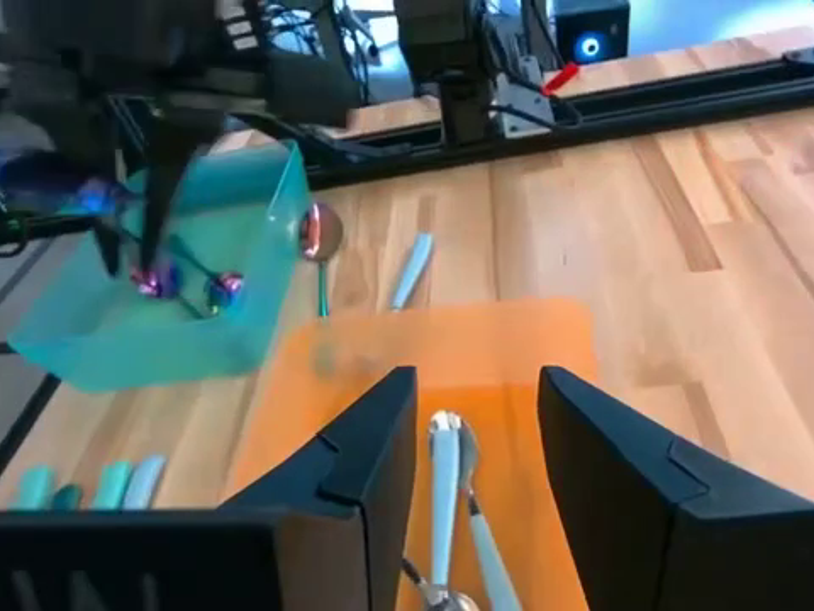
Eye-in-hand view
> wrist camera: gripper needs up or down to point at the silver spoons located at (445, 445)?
down
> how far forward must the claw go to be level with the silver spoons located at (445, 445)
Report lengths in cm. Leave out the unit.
18.3
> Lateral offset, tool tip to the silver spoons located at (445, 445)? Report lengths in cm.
0.7 left
